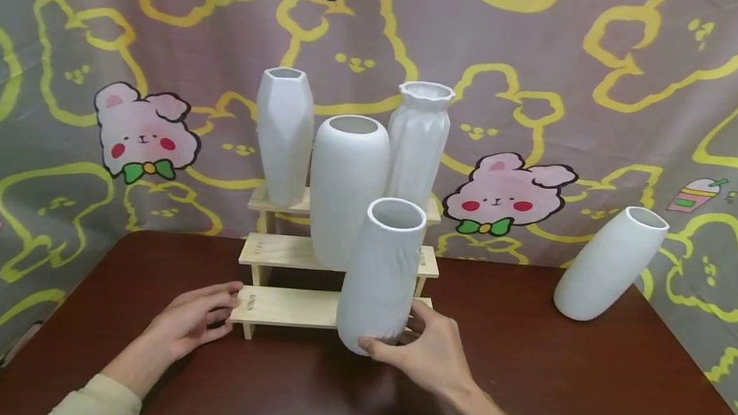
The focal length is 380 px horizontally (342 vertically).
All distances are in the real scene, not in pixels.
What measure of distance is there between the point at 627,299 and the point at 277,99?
73.6 centimetres

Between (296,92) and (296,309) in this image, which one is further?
(296,309)

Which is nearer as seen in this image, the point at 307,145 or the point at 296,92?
the point at 296,92

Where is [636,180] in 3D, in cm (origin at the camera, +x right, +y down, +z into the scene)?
(40.9, -4.6, 59.4)

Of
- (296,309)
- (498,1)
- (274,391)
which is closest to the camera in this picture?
(498,1)

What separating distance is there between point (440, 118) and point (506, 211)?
275 millimetres

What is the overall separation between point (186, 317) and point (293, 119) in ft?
1.019

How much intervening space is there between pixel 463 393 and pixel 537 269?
0.457 m

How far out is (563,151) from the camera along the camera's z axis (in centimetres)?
57.4

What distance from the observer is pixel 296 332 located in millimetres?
597

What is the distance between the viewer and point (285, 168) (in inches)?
20.70

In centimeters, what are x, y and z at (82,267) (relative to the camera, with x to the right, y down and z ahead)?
(-46.8, 10.8, 60.8)

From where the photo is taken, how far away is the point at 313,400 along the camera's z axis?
505mm

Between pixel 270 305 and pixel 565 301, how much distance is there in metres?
0.482

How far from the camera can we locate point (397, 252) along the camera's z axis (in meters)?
0.372

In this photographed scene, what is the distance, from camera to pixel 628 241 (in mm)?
552

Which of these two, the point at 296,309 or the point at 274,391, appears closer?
the point at 274,391

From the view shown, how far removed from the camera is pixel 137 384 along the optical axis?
1.399 feet

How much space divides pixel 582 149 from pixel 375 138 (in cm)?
33.1

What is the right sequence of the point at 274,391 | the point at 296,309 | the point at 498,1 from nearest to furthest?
1. the point at 498,1
2. the point at 274,391
3. the point at 296,309

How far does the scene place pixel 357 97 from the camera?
550 millimetres

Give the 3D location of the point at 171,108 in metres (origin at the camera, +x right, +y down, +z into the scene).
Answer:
(-0.306, -0.169, 0.577)

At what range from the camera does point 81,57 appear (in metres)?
0.496
